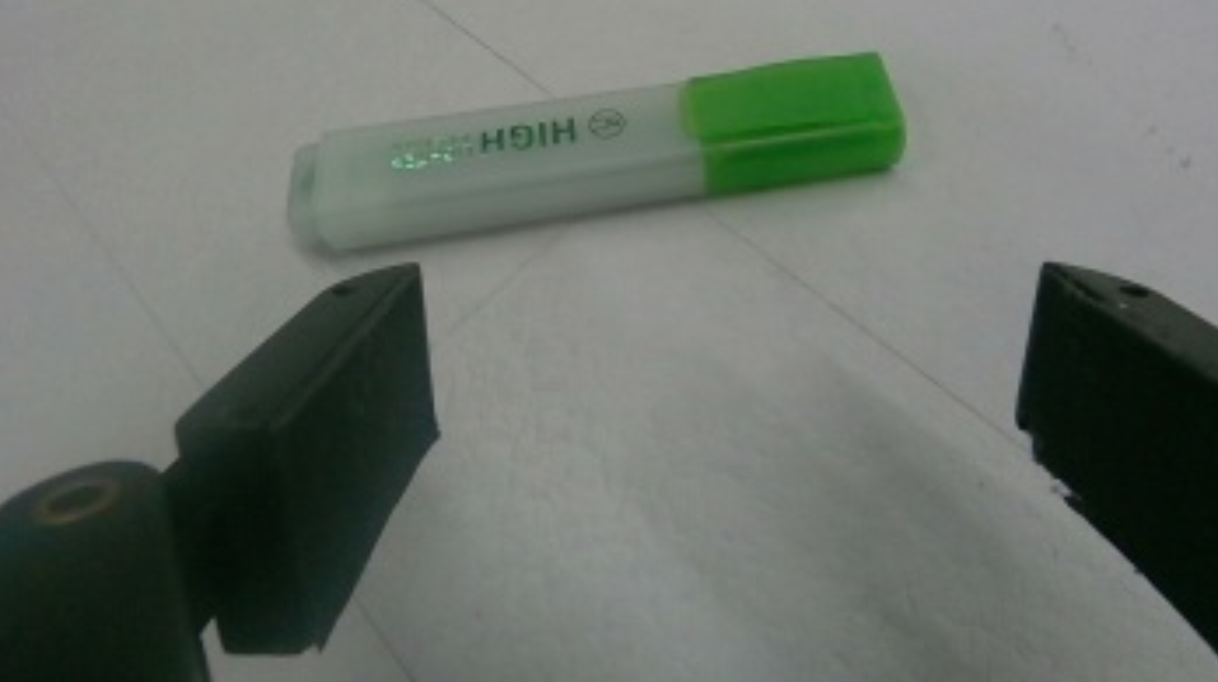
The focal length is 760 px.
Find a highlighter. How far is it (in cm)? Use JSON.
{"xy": [596, 159], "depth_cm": 14.7}
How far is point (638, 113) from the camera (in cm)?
15.0
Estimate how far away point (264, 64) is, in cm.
18.6
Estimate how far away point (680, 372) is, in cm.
13.8
